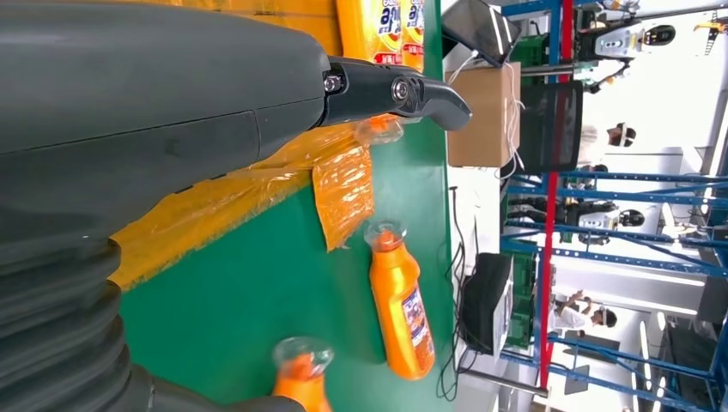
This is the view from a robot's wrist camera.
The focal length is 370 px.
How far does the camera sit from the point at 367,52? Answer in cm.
38.8 centimetres
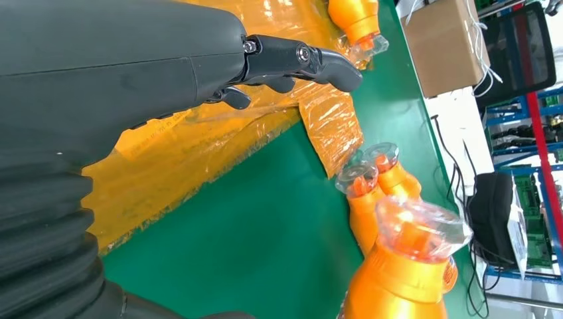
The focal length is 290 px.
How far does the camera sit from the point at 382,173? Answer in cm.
40.5 centimetres
